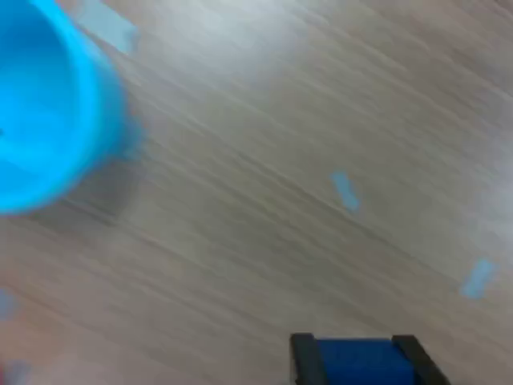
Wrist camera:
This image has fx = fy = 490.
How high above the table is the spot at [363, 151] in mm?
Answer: 0 mm
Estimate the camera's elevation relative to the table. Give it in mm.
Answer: 283 mm
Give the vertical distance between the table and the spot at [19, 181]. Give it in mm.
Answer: 26 mm
